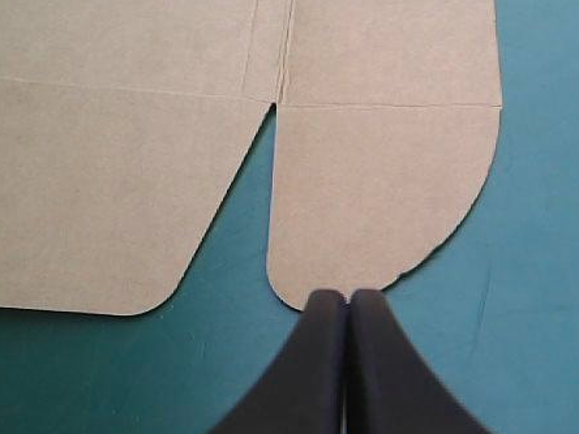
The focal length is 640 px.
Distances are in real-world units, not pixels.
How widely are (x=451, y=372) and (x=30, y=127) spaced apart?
20.7 centimetres

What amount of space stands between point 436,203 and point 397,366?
0.567 ft

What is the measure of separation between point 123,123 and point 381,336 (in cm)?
21.9

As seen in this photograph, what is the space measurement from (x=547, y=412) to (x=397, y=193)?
0.315 ft

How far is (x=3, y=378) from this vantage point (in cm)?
24.9

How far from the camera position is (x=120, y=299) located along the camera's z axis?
0.26 metres

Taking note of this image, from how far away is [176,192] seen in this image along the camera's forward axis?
0.27 m

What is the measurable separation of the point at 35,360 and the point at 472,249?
0.549ft

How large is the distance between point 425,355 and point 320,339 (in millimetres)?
144

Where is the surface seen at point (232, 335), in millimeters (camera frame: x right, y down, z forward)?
(-21, 43, 244)

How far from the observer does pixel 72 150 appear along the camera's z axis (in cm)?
28.7

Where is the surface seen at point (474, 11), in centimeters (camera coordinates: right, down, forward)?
(8.8, -9.8, 29.6)

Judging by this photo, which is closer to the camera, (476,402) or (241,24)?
(476,402)

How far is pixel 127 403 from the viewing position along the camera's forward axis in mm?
239

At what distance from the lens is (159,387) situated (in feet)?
0.79

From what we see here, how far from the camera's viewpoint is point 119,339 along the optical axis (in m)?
0.25

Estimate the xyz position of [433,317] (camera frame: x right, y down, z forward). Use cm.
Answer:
(5.3, 3.7, 23.7)

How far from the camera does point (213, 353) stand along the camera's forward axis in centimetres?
24.2

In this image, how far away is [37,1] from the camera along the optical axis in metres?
0.33
